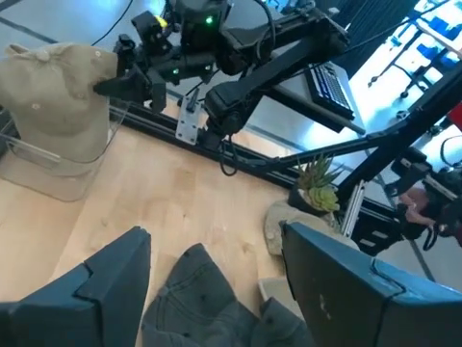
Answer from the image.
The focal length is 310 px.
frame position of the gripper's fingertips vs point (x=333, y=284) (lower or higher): higher
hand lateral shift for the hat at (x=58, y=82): left 18.7 cm
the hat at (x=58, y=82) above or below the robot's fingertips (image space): above
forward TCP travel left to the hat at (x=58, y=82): 34.9 cm
